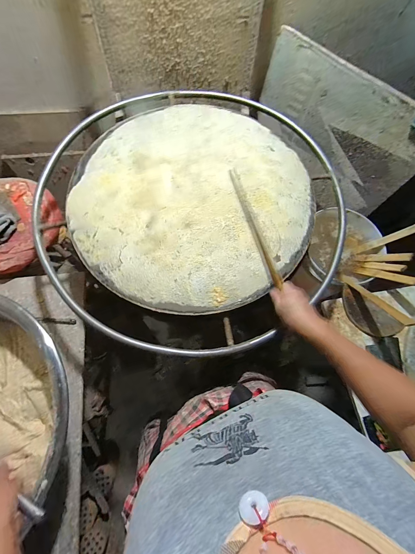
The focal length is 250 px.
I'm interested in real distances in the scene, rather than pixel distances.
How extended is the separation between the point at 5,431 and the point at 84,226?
0.524 meters

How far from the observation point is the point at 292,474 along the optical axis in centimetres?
22.1

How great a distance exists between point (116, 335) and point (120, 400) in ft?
2.811

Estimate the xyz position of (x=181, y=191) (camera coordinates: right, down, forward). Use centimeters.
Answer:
(-6.9, -22.4, 66.7)

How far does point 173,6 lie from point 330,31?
51.0cm

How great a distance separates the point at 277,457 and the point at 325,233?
32.38 inches

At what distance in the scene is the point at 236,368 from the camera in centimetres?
128.2

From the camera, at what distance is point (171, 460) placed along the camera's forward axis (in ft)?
0.825

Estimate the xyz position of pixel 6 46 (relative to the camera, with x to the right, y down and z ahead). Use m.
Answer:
(-0.607, -0.695, 0.769)

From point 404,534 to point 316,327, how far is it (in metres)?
0.314

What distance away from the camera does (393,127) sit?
2.489 feet

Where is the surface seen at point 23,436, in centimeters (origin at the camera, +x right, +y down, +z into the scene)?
(-43.2, 37.5, 59.8)

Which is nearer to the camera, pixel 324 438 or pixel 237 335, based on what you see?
pixel 324 438

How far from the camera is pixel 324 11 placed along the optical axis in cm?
78.4

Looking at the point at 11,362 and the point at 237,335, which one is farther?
the point at 237,335

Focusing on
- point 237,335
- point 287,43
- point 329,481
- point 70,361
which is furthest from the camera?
point 237,335

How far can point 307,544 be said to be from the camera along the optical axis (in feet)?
0.589

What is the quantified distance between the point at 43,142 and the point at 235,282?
3.342ft

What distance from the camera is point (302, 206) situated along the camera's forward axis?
670 millimetres

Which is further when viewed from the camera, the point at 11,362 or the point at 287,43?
the point at 287,43

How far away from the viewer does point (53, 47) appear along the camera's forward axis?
772 millimetres

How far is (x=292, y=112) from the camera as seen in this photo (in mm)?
928

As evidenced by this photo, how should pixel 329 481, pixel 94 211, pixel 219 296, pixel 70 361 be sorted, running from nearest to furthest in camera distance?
pixel 329 481 < pixel 219 296 < pixel 94 211 < pixel 70 361
